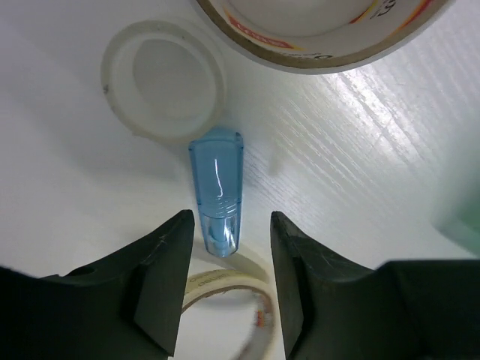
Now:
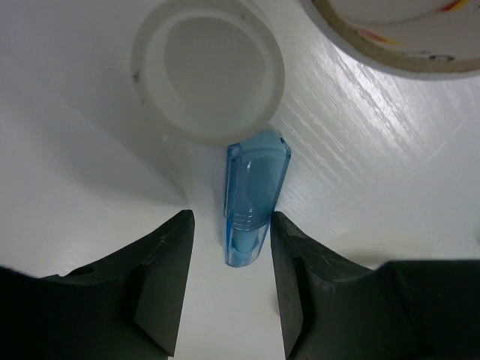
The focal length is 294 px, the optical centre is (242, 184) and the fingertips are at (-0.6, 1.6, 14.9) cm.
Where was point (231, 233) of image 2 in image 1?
[206, 221]
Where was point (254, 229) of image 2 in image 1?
[226, 217]
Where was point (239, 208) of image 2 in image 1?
[208, 196]
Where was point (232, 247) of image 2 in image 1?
[209, 235]
